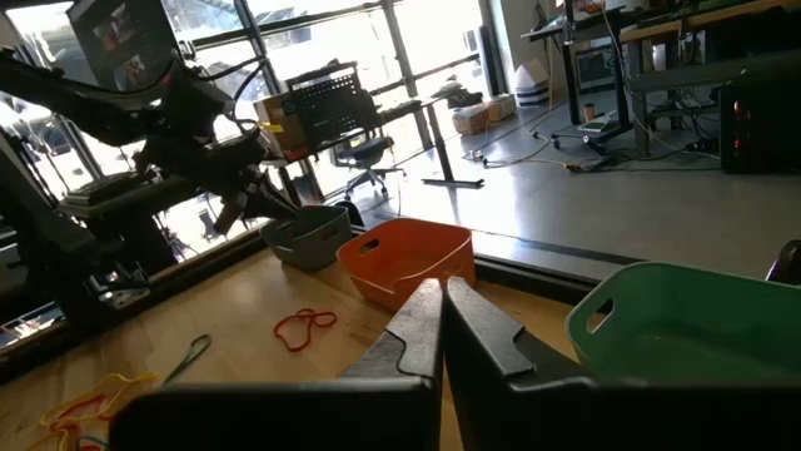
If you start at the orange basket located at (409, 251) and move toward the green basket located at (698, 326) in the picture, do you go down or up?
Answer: down
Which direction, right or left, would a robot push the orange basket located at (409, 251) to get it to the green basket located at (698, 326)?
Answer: right
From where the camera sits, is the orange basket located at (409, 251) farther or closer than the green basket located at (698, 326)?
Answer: farther
